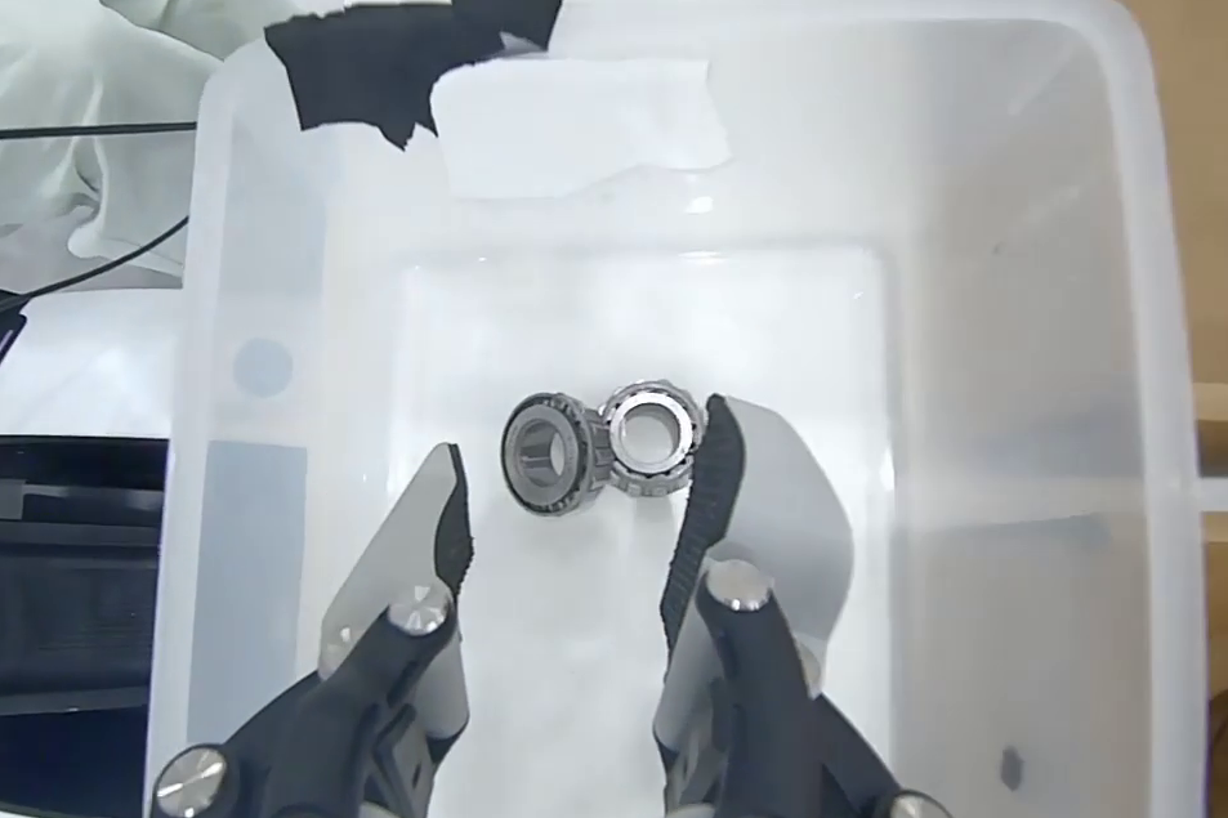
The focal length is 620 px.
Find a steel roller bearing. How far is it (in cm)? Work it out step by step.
Position in the image: (554, 447)
Edge pixels: (557, 393), (557, 514)
Apparent span = 514 - 393 = 121 px
True span ≈ 3.6 cm
Distance from the camera = focal length * true span / apparent span = 620 * 3.6 / 121 = 18.4 cm
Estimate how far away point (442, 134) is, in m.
0.155
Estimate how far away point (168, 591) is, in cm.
12.2
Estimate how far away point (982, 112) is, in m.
0.136
